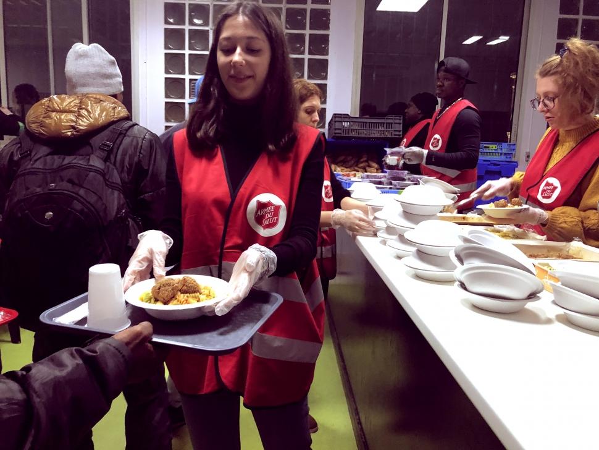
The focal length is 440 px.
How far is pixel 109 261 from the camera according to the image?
1.50m

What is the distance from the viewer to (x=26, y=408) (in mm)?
678

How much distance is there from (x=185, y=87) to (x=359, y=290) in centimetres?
357

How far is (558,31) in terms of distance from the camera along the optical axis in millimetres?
5016

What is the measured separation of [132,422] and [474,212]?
6.03ft

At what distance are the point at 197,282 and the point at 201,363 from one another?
25 cm

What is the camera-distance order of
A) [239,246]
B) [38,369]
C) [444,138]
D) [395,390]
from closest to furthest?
[38,369] < [239,246] < [395,390] < [444,138]

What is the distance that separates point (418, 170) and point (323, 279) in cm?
208

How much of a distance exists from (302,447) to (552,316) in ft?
2.47

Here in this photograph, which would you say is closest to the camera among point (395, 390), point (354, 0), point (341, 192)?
point (395, 390)

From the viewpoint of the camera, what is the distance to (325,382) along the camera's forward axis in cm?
260

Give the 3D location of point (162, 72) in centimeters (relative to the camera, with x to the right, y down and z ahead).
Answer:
(-148, -165, 483)

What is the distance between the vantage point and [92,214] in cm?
144

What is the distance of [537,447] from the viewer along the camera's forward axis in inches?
22.1

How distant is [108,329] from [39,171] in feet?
2.51

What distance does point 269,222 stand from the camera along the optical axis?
4.03ft

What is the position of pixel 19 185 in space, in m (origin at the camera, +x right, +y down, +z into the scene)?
(-0.92, -0.13, 1.46)

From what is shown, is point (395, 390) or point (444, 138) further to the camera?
point (444, 138)

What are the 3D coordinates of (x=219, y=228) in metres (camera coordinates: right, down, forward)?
(-0.22, 0.01, 1.22)

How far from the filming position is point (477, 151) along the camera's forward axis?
3.08m

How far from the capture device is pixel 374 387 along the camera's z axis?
1797 millimetres

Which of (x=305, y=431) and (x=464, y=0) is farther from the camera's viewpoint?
(x=464, y=0)

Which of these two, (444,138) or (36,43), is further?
(36,43)
